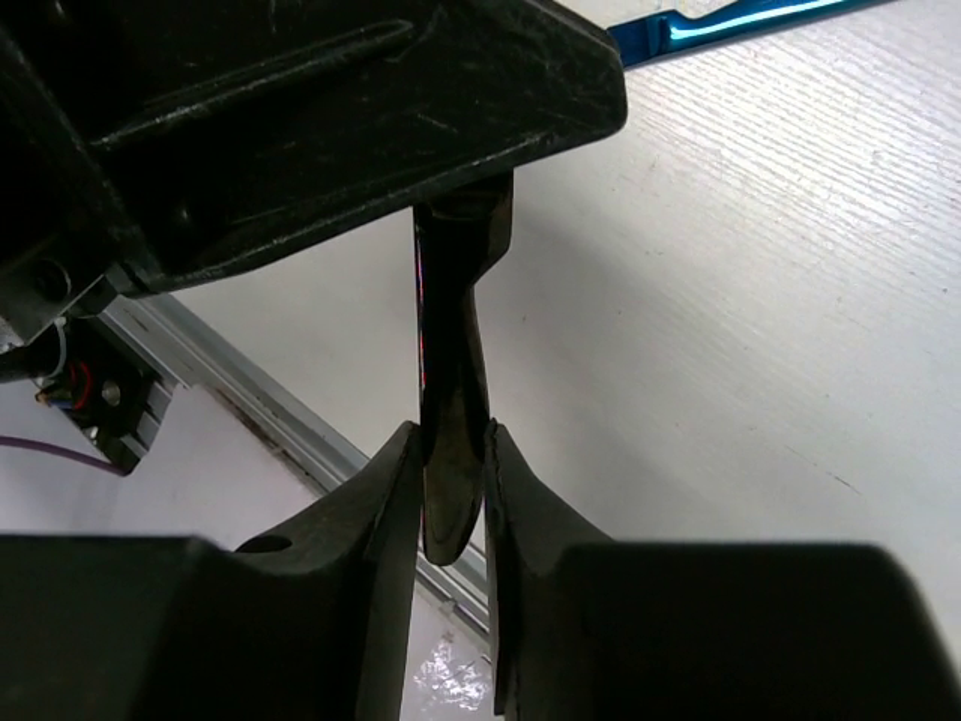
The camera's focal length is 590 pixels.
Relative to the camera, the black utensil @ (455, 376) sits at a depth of 0.134 m.
